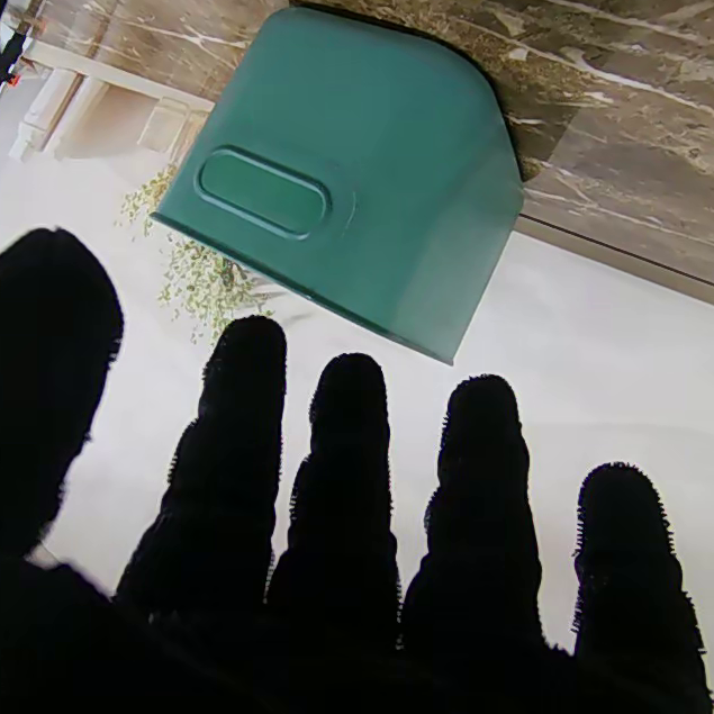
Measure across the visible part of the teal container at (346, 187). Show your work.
Actual size ≈ 14.3 cm
Edge pixels: (300, 294), (427, 39)
Size in the image = sqrt((427 - 300)^2 + (294 - 39)^2) = 285 px
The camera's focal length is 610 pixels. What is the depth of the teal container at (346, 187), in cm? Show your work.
Distance from the camera = focal length * actual size / size in the image = 610 * 14.3 / 285 = 30.6 cm
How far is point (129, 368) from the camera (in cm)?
83.8
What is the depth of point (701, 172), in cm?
30.9
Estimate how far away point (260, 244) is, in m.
0.307
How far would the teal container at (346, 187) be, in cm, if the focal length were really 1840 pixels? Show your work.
Distance from the camera = focal length * actual size / size in the image = 1840 * 14.3 / 285 = 92.3 cm
